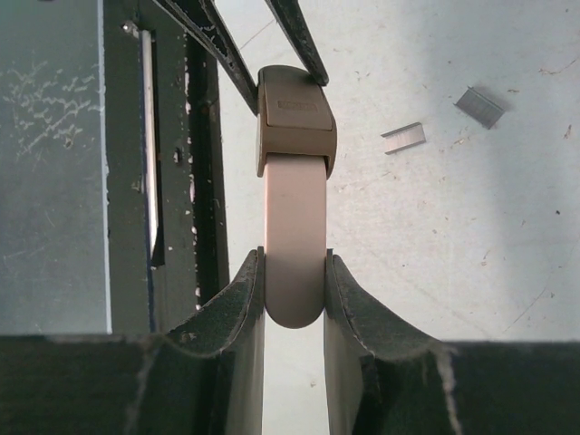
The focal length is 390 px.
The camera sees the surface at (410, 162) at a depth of 250 mm.
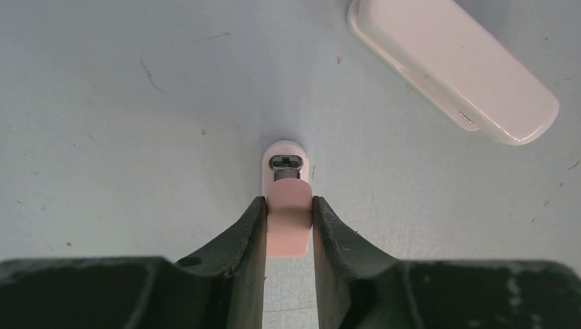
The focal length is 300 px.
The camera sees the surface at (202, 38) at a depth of 154 mm.
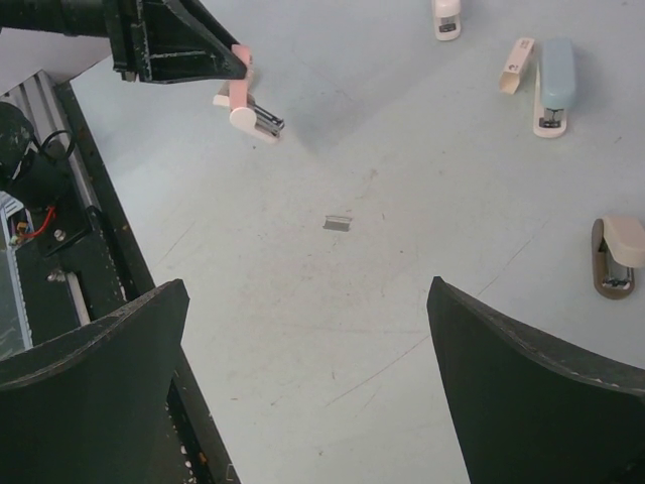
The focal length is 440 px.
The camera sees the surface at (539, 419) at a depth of 79 mm.
